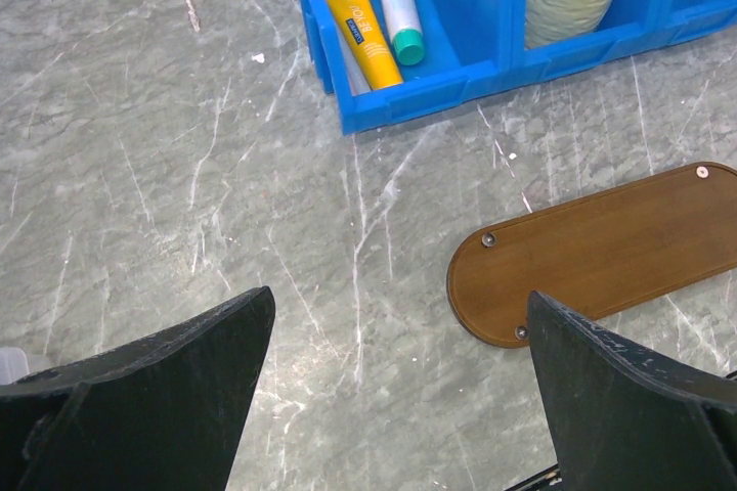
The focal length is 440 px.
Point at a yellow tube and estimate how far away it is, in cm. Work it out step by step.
Pixel: (374, 58)
Edge pixels: (350, 48), (383, 33)
Apparent size = sqrt((383 - 350)^2 + (48 - 33)^2) = 36 px
Real size ≈ 3.3 cm
Distance = focal length * real size / apparent size = 440 * 3.3 / 36 = 40.3 cm
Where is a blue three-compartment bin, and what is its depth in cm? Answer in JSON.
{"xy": [479, 63], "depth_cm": 37.6}
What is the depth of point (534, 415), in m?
0.355
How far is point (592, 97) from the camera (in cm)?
44.8
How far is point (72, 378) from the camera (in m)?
0.074
